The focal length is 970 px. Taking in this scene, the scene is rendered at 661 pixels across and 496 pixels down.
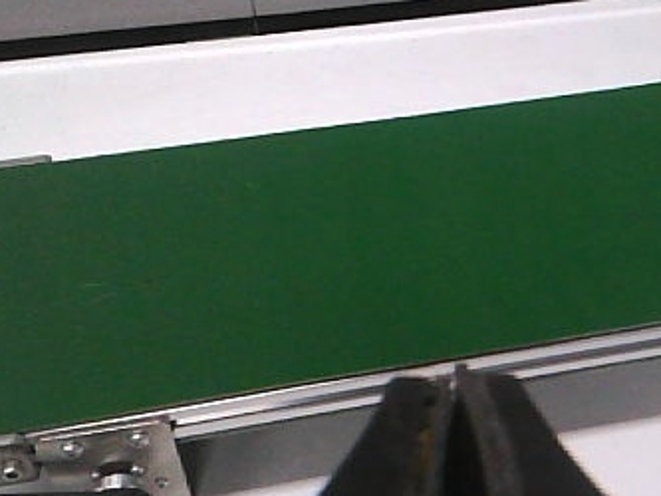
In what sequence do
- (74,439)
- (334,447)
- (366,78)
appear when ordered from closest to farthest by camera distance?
(74,439)
(334,447)
(366,78)

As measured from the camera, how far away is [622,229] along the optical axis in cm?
42.4

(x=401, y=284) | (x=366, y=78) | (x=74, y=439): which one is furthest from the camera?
(x=366, y=78)

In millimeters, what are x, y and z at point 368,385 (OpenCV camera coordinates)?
(15, 55, 388)

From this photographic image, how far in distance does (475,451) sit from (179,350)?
0.311 meters

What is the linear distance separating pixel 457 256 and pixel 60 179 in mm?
190

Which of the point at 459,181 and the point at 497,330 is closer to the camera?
the point at 497,330

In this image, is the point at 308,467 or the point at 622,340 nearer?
the point at 622,340

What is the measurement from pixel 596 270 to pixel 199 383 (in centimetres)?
17.1

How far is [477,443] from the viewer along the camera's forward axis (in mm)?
100

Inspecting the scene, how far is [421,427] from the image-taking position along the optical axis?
0.103 m

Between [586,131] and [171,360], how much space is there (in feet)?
0.736

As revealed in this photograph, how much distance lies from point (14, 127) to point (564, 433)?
37.0 cm

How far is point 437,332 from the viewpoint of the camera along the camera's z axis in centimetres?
39.7

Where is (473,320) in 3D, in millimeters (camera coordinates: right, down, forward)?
(59, 30, 399)

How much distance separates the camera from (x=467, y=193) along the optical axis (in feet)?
1.469

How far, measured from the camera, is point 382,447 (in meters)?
0.099

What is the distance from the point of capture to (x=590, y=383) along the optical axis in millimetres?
455

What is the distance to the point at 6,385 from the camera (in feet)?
1.305

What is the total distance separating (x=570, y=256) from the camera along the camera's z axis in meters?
0.416

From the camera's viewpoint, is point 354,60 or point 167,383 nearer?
point 167,383

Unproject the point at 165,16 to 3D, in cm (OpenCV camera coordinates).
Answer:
(-10.5, -15.0, 64.5)

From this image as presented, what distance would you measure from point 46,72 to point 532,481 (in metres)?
0.597
